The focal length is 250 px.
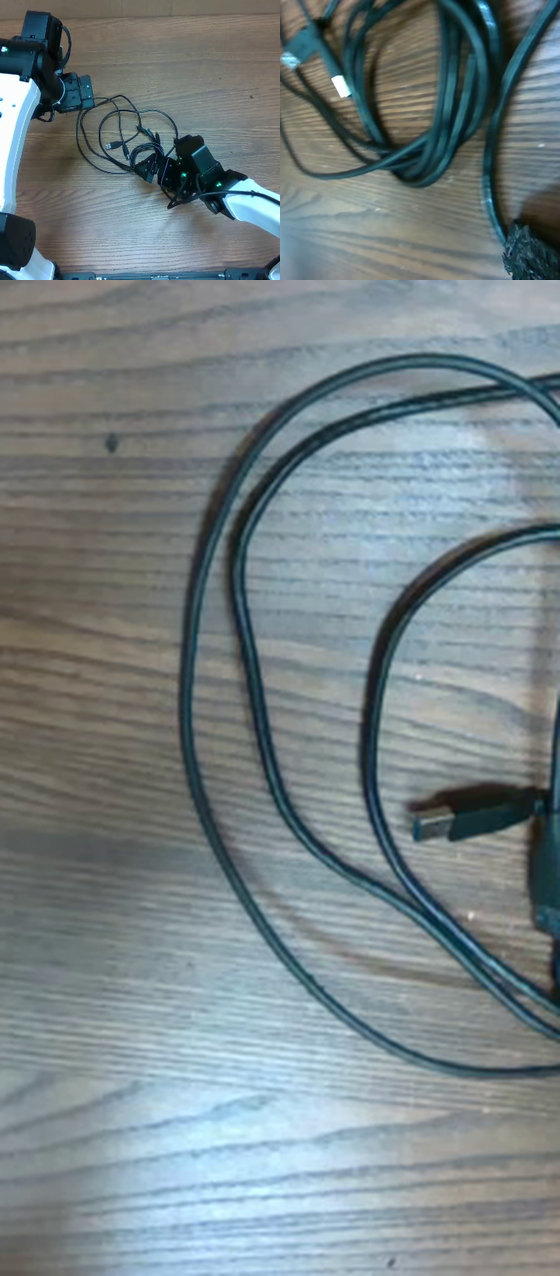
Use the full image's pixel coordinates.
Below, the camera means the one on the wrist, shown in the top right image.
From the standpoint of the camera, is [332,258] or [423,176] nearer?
[423,176]

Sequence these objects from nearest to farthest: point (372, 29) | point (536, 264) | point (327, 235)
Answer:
point (536, 264)
point (372, 29)
point (327, 235)

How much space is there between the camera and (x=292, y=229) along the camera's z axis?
0.982ft

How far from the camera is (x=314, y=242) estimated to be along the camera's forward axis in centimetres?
26.2

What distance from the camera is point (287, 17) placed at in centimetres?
18.1

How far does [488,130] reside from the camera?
0.336 ft

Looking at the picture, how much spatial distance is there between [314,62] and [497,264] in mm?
166

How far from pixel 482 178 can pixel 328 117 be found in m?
0.115

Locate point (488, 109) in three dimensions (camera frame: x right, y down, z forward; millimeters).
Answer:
(26, -12, 101)

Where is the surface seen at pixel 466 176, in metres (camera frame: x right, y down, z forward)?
(0.021, 0.016, 0.117)

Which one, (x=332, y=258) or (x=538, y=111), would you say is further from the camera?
(x=332, y=258)

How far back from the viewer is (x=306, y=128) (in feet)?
0.677

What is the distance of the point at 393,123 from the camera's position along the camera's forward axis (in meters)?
0.138

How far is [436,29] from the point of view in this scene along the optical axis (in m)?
0.108

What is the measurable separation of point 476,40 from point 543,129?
1.52 inches

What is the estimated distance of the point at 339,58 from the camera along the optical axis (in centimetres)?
15.1

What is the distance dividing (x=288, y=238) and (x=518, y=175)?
0.329m

